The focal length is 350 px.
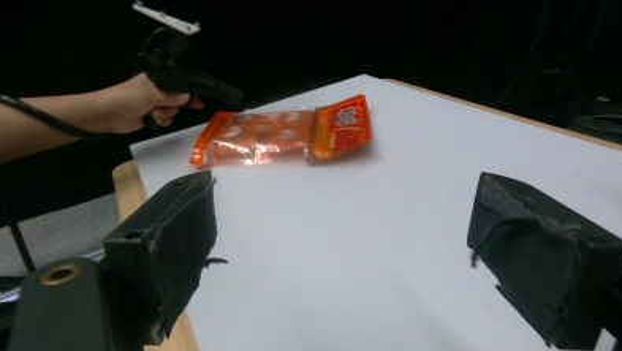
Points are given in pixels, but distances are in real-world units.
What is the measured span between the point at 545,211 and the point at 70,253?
1.64 metres

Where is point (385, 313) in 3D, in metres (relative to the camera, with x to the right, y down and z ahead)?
(0.056, 0.105, 0.261)

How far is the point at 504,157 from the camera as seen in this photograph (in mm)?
426

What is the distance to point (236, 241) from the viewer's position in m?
0.35

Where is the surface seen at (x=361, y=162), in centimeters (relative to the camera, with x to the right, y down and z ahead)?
(6.6, -1.8, 45.4)

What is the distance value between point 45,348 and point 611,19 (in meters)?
1.75

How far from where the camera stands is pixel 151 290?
2.58 inches

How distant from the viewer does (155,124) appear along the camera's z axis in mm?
517

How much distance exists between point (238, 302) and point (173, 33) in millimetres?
370

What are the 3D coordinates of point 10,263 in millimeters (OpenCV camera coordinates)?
(-1178, 344, 1327)

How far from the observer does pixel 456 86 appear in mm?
1558

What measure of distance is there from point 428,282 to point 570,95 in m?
1.69

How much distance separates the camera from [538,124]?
0.49 m

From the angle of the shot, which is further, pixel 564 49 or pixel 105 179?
pixel 564 49

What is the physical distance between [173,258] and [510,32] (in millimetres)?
1655

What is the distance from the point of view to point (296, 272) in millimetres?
306

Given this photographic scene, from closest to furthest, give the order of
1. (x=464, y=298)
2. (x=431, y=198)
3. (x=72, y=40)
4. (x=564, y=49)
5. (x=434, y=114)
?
(x=464, y=298)
(x=431, y=198)
(x=434, y=114)
(x=72, y=40)
(x=564, y=49)

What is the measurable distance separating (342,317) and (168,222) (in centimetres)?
22.3

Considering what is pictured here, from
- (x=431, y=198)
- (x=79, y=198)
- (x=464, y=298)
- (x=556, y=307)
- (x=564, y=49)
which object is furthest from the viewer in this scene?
(x=564, y=49)

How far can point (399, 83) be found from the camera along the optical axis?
69.1cm

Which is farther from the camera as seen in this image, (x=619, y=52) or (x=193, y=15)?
(x=619, y=52)

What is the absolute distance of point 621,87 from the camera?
1784 mm

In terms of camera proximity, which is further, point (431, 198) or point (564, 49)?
point (564, 49)
